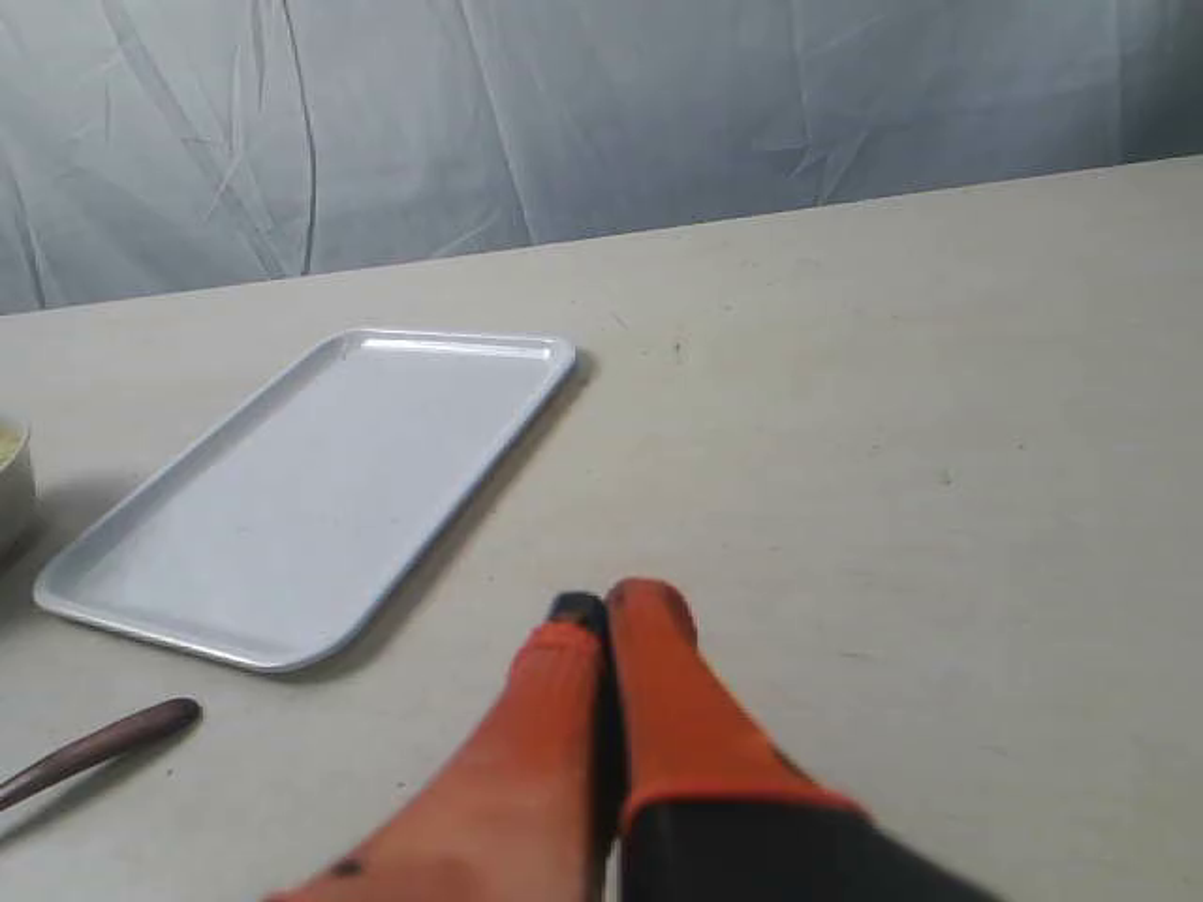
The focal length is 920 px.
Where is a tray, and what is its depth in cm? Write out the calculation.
Location: (318, 493)
Opposite edges: (148, 641), (528, 337)
Size in pixels = sqrt((528 - 148)**2 + (641 - 337)**2) = 487 px
True size ~ 25.9 cm
Depth = focal length * true size / size in pixels = 920 * 25.9 / 487 = 48.9 cm
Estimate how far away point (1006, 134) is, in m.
0.704
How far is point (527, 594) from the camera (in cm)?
38.9
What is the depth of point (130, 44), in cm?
78.8
